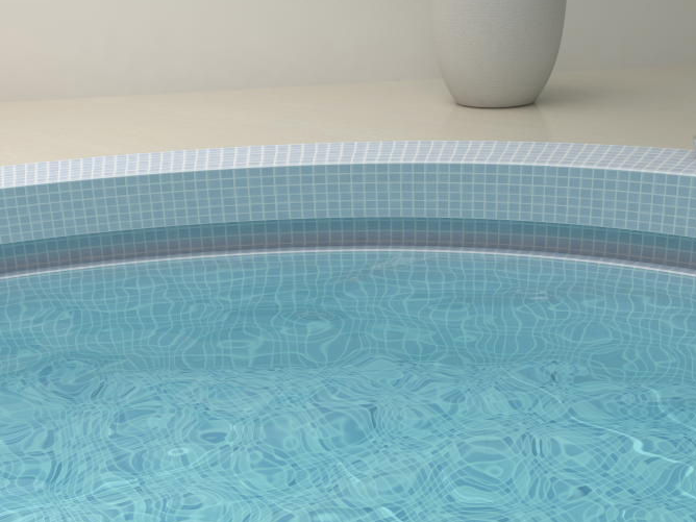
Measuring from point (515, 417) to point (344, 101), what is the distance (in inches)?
121

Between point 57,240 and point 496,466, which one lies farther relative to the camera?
point 57,240

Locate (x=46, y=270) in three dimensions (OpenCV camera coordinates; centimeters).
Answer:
(-110, 3, 330)

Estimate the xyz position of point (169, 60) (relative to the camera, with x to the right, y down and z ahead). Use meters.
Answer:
(-1.07, -1.20, 5.49)

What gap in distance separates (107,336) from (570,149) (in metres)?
1.76

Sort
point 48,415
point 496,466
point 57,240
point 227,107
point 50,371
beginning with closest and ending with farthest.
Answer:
1. point 496,466
2. point 48,415
3. point 50,371
4. point 57,240
5. point 227,107

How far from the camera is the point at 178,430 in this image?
219 centimetres

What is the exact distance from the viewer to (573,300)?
2.92 m

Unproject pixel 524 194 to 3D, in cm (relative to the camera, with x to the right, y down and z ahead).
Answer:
(61, -23, 324)

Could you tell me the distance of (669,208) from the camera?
306 cm

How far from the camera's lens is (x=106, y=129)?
4.52 meters

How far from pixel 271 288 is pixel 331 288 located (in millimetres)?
203

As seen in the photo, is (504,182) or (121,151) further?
(121,151)

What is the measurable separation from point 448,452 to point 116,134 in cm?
286

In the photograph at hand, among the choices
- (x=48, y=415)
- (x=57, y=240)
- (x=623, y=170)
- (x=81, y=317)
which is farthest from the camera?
(x=57, y=240)

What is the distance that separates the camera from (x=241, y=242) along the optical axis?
350 cm

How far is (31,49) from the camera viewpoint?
5401mm

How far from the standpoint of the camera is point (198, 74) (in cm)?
553

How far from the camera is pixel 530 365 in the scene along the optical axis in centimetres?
249

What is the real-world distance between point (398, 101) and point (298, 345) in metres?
2.58

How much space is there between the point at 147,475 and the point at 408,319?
3.47 feet

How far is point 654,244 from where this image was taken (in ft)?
10.6
